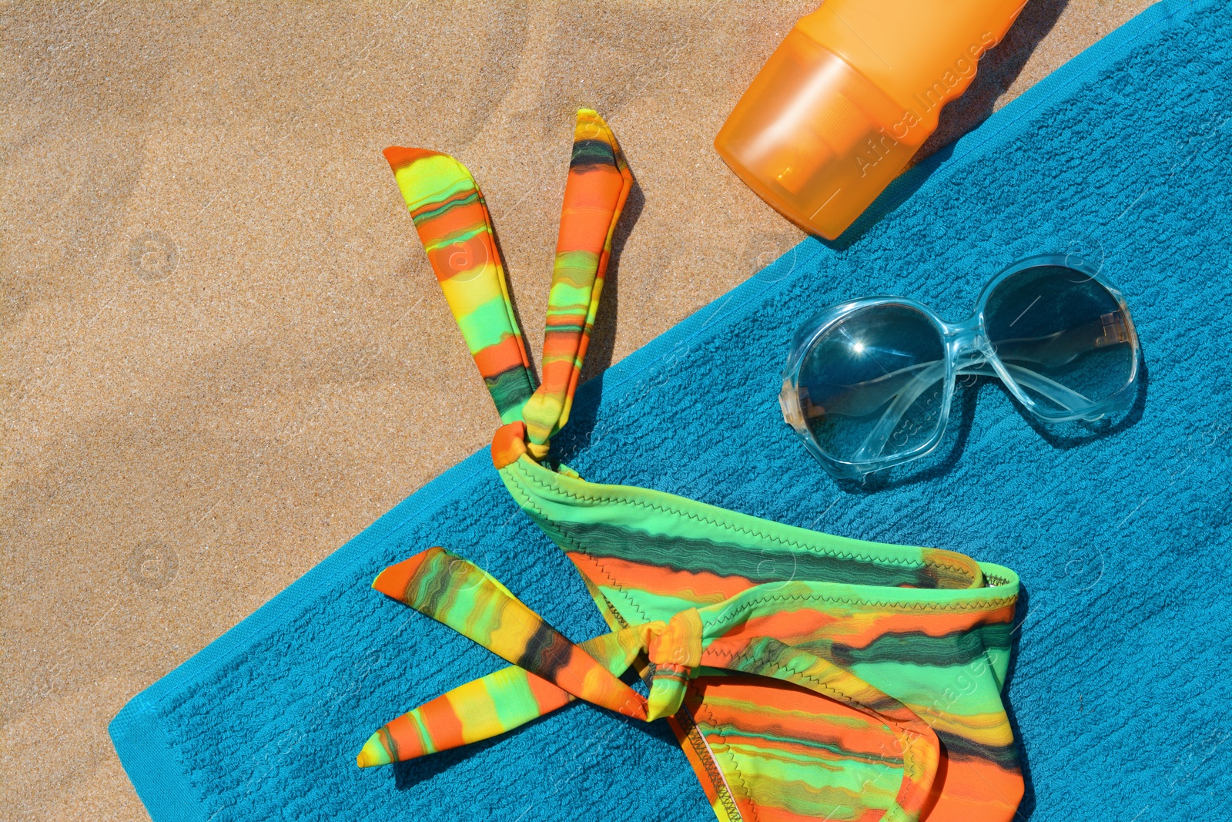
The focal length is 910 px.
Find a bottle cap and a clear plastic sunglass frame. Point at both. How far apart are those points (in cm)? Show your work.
Bottle cap: pixel (816, 137), depth: about 35.5 cm
Clear plastic sunglass frame: pixel (956, 365), depth: about 35.8 cm
Offset in the image plane: about 10.5 cm
Depth offset = 35.8 - 35.5 = 0.3 cm
Straight-line distance = sqrt(offset in the image plane^2 + depth offset^2) = sqrt(10.5^2 + 0.3^2) = 10.5 cm
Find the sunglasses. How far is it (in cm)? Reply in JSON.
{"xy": [922, 360], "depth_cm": 35.6}
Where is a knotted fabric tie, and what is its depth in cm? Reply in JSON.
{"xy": [531, 653], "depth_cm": 35.1}
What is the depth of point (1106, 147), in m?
0.374
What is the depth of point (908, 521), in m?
0.374
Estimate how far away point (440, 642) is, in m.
0.368
